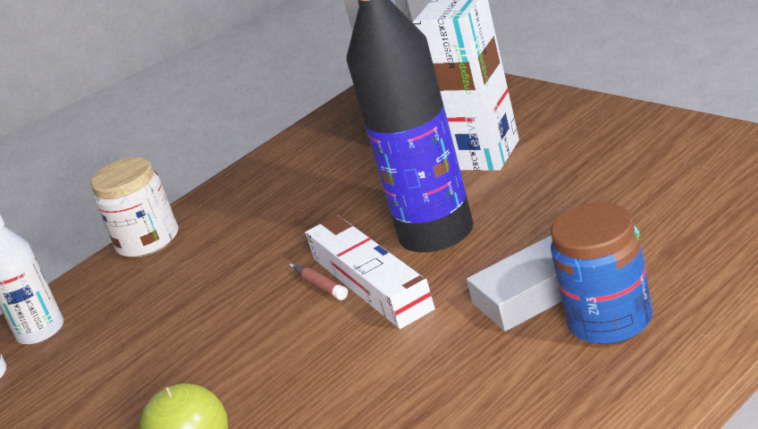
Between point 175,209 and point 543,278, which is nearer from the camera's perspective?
point 543,278

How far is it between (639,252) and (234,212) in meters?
0.612

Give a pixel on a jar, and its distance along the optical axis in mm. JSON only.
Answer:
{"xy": [601, 273], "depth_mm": 1194}

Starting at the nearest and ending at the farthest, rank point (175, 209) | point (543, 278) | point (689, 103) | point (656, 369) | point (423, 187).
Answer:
point (656, 369)
point (543, 278)
point (423, 187)
point (175, 209)
point (689, 103)

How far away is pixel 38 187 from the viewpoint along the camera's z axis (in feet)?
10.907

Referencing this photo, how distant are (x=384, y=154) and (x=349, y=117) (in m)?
0.403

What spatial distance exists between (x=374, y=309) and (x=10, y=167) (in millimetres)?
2311

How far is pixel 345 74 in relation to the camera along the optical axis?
11.283 feet

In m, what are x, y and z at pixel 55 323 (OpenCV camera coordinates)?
(-0.374, 0.126, 1.512)

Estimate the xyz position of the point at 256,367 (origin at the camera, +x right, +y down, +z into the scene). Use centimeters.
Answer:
(-12.8, 15.9, 135.5)

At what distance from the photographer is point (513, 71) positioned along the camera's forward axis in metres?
3.202

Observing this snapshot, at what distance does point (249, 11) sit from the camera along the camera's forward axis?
3.952 m

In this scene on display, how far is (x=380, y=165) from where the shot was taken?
142.5 centimetres

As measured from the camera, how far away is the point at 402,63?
4.404 ft

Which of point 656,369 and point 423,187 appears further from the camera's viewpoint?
point 423,187

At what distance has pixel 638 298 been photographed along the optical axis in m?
1.222

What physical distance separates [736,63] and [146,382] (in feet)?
6.447

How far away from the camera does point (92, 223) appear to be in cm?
307.8
